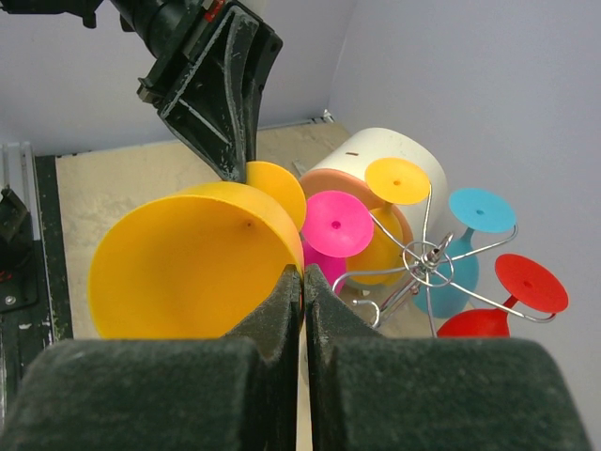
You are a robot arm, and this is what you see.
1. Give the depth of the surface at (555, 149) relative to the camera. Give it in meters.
Close to 0.563 m.
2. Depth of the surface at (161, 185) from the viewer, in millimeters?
It's about 790 mm away.
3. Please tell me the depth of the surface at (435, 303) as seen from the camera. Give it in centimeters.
Roughly 49.3 cm.
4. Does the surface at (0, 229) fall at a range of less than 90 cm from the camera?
Yes.
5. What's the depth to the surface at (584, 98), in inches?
Depth: 20.2 in.
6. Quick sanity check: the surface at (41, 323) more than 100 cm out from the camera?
No.
